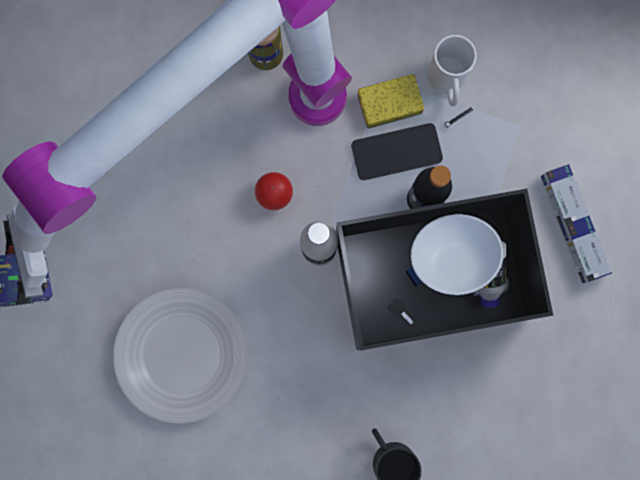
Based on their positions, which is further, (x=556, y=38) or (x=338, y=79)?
(x=556, y=38)

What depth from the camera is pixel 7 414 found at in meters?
1.569

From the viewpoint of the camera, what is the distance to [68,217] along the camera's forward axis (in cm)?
112.9

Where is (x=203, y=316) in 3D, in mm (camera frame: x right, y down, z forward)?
(-198, 130, 1580)

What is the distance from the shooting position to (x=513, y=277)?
5.218 ft

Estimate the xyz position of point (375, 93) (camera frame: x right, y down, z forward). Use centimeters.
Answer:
(9.5, -25.2, 159.5)

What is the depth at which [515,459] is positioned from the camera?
5.119 ft

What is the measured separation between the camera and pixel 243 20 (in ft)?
3.378

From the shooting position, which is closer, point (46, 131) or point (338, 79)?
point (338, 79)

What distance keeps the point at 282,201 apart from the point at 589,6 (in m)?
0.650

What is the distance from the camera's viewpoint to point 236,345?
1566mm

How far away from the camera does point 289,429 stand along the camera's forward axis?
1.566 meters

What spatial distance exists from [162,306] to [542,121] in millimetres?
732

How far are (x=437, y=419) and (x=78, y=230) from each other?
0.694 m

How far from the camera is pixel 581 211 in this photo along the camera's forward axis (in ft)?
5.135

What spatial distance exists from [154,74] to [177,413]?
0.689 meters

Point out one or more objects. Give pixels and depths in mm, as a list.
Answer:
- bottle (319, 243): 1370 mm
- bowl (457, 254): 1469 mm

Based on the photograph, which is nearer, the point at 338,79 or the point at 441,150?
the point at 338,79
